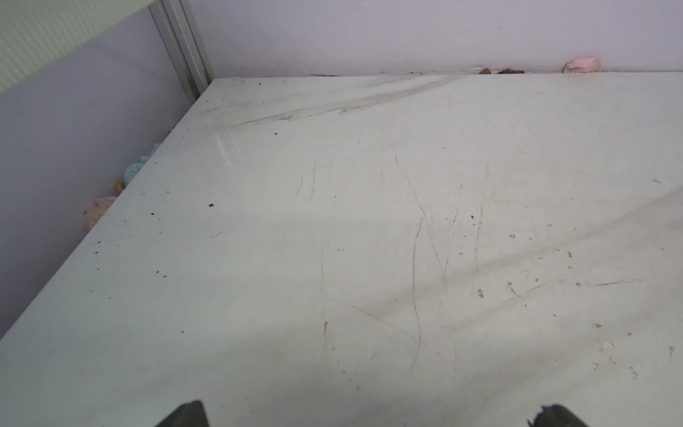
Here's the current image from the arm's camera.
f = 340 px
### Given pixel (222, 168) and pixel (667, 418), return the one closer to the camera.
pixel (667, 418)

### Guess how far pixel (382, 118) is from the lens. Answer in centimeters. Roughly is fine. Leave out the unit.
35

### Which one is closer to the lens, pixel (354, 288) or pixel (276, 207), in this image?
pixel (354, 288)

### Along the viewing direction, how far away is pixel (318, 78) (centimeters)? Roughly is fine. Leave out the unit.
43

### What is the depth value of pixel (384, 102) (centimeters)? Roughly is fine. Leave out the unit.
37

